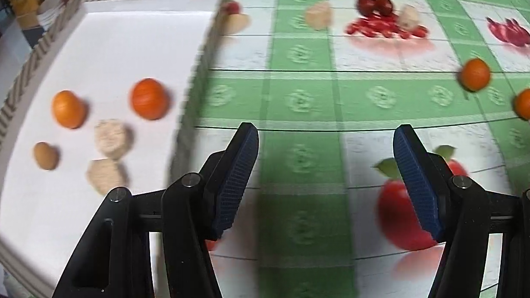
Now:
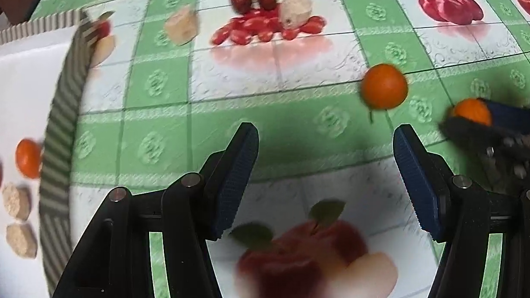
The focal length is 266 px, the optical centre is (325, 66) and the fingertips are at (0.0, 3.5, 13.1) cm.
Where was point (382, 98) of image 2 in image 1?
[476, 81]
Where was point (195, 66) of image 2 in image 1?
[335, 47]
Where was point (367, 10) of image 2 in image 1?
[454, 27]
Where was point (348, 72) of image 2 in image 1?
[448, 66]
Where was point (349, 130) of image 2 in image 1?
[453, 102]
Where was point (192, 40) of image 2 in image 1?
[327, 28]
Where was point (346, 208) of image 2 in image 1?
[456, 151]
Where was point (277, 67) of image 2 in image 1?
[399, 55]
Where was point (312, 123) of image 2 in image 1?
[428, 95]
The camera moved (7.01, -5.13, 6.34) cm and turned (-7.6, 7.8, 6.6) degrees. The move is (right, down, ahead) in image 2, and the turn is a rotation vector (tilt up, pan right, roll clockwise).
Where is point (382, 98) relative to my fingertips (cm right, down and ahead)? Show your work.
Same point in image 1: (476, 81)
Lens distortion: large, but it mostly cancels out here
Corrected for the turn = (476, 81) rotated by (7.6, -7.8, -6.6) degrees = (431, 31)
Shift in y = 31 − 98 = -67 px
Pixels from centre = 31 − 66 = -35 px
Depth = (focal length × move down − pixels from centre × move ahead) / shift = (266 × (-5.13) − (-35) × 6.34) / (-67) = (-1364.58 − (-221.9)) / (-67) = -1142.68 / (-67) = 17.1 cm
Right of the camera = (x − centre x) × depth / focal length = (382 − 325) × 17.1 / 266 = 3.7 cm
Down from the camera = (y − centre y) × depth / focal length = (98 − 66) × 17.1 / 266 = 2.1 cm
From the fingertips = (right, down, depth) − fingertips = (3.7, 2.1, 17.1) − (0.0, 3.5, 13.1) = (3.7, -1.4, 4.0) cm
Between the fingers? no
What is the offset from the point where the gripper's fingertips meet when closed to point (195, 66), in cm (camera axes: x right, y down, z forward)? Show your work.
Same point in image 1: (335, 47)
Lens distortion: too large to triangulate
Estimated depth ≈ 18.6 cm
Right of the camera ≈ -9.9 cm
Down from the camera ≈ 0.0 cm
From the fingertips = (right, down, depth) − fingertips = (-9.9, 0.0, 18.6) − (0.0, 3.5, 13.1) = (-9.9, -3.5, 5.5) cm
Between the fingers? no
